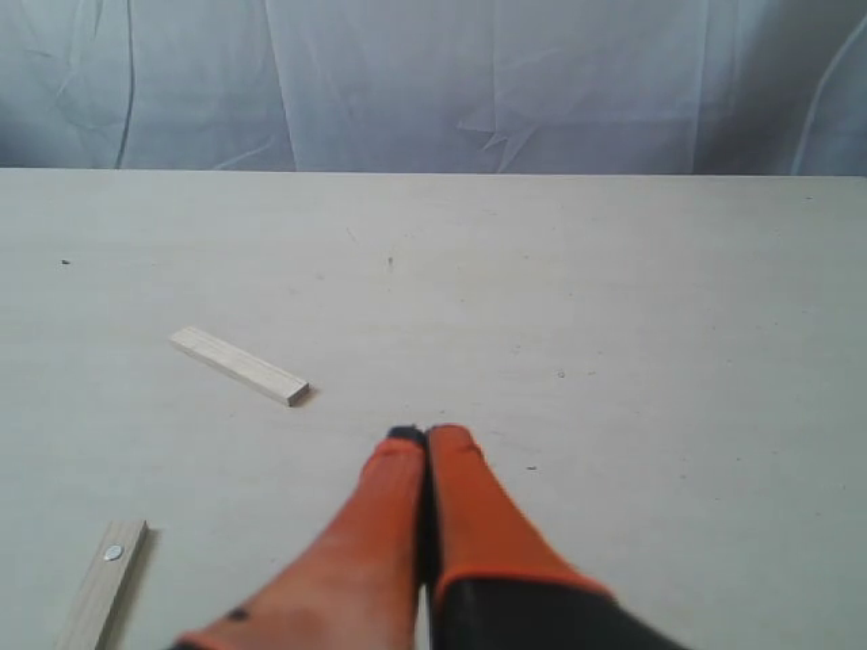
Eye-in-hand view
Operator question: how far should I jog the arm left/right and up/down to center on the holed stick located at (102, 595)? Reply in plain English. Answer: Needs 14.3 centimeters to the left and 15.5 centimeters down to point at the holed stick located at (102, 595).
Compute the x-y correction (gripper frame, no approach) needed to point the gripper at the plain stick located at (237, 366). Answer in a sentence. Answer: To line the gripper up with the plain stick located at (237, 366) in its own frame, it should move 11.6 centimeters to the left and 11.2 centimeters down.
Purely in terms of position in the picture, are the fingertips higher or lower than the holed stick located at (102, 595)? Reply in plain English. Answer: The fingertips are higher in the picture.
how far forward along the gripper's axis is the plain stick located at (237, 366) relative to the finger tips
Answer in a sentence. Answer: The plain stick located at (237, 366) is 27.1 centimeters ahead.
